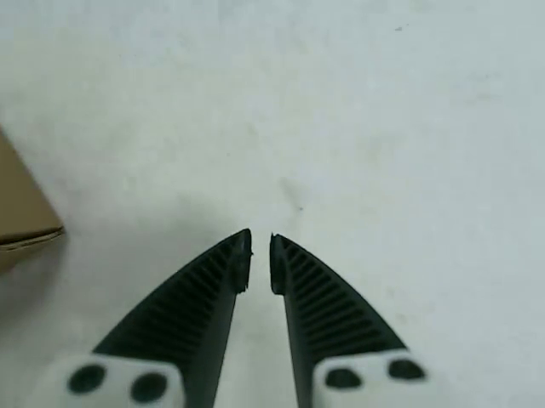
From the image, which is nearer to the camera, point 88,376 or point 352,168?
point 88,376

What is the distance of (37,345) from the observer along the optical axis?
6.53 inches

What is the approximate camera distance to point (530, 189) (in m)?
0.16

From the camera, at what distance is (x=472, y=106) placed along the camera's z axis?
6.25 inches

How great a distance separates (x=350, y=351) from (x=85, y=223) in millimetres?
128

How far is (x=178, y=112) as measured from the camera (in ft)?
0.53

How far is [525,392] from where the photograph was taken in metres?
0.16

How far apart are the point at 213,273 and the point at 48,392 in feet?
0.16

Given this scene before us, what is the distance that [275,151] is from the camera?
161 millimetres

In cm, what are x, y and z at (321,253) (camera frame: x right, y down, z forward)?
(1.7, 2.1, 16.2)

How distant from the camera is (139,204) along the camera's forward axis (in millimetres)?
163

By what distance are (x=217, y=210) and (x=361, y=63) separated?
86 mm

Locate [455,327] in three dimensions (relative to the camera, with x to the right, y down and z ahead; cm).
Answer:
(7.2, 5.1, 16.0)

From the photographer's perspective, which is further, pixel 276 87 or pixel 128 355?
pixel 276 87

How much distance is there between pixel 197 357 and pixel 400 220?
106 mm

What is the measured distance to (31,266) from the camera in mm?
166

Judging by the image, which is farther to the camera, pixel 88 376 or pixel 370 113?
pixel 370 113

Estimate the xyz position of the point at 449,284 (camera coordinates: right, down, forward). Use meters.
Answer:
(0.070, 0.033, 0.160)

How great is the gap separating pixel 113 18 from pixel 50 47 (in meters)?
0.03

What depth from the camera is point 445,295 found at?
160 millimetres

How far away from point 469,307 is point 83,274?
0.16 metres
